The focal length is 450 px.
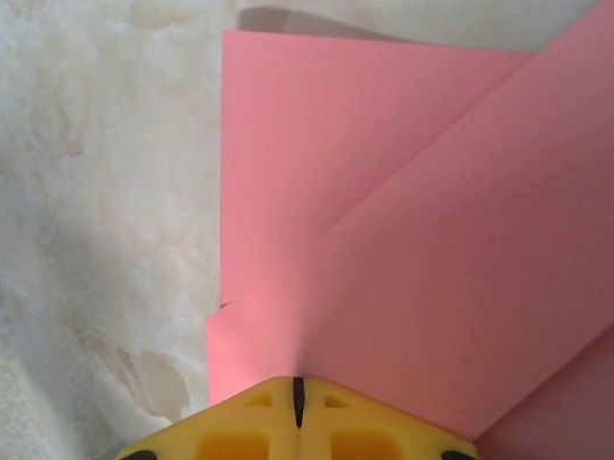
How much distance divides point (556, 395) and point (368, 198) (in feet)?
0.130

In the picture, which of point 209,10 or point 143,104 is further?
point 143,104

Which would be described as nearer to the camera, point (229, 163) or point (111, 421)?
point (229, 163)

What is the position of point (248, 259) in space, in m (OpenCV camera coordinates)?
(-0.012, 0.006, 0.096)

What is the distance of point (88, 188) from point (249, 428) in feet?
0.323

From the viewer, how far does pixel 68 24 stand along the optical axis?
0.121 metres

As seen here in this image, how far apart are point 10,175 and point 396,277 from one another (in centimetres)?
17.4

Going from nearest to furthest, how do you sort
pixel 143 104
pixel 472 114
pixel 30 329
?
pixel 472 114
pixel 143 104
pixel 30 329

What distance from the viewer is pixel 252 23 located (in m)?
0.080

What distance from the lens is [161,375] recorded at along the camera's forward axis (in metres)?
0.135

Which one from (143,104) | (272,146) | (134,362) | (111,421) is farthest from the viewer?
(111,421)

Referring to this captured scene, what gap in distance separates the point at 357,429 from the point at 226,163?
2.18 inches

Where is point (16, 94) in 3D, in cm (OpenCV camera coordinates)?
(-10.2, -4.7, 15.6)

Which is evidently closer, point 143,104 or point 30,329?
point 143,104

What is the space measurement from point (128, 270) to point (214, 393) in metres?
0.046

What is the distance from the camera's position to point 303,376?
0.090 metres

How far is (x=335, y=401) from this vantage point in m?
0.080

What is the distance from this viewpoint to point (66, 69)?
0.128 m

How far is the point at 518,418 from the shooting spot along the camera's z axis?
2.68 inches

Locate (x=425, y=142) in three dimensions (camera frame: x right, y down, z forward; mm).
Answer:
(17, -13, 66)

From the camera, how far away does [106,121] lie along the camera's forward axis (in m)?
0.120

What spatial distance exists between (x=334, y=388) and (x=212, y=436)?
0.97 inches

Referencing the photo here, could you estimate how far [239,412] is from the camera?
7.5 cm
